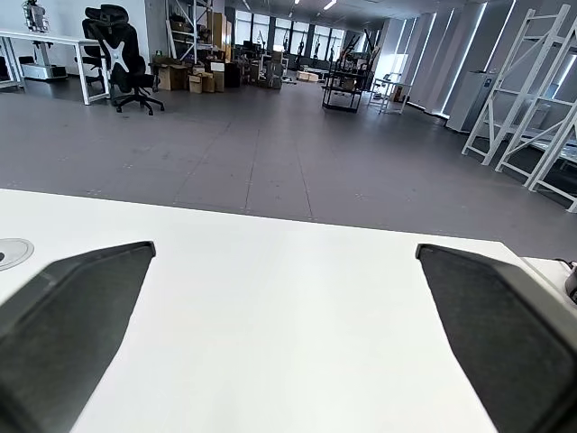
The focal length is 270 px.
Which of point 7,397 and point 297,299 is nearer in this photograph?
point 7,397

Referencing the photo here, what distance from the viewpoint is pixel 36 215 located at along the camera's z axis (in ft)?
1.171

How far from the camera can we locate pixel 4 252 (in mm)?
294

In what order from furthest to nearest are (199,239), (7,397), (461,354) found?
(199,239)
(461,354)
(7,397)

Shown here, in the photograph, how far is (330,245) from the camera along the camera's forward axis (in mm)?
403

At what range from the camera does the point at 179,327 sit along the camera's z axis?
0.827 feet

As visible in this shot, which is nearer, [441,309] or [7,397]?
[7,397]

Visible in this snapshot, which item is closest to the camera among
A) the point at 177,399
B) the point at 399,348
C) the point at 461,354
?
the point at 461,354

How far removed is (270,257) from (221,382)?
0.167 meters

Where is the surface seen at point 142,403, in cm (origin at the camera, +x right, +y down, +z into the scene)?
(-10.5, 12.4, 19.7)

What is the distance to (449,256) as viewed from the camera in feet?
0.274

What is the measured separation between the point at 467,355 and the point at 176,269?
0.299 m

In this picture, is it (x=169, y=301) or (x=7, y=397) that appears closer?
(x=7, y=397)

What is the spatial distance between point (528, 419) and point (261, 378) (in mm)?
205

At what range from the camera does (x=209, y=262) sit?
33.4 centimetres

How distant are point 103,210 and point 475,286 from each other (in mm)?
446

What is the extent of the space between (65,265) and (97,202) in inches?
16.19

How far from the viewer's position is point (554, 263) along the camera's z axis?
44.8 centimetres

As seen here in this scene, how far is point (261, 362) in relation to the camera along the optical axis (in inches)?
9.38

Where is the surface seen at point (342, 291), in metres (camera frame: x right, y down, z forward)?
(0.064, 0.072, 0.326)

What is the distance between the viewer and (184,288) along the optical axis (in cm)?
29.2

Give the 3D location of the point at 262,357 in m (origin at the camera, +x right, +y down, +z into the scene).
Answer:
(-0.023, 0.111, 0.241)
